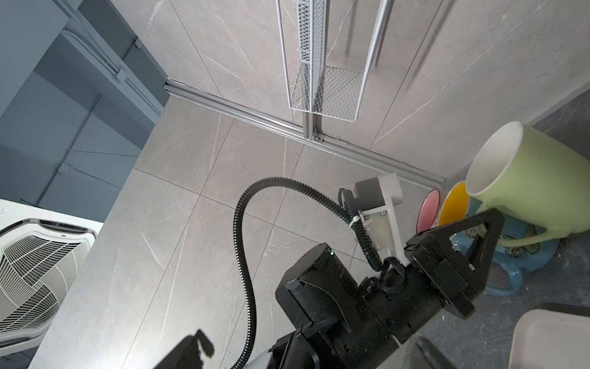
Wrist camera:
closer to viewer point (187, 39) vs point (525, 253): point (525, 253)
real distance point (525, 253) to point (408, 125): 39.1 cm
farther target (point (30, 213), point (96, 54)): point (96, 54)
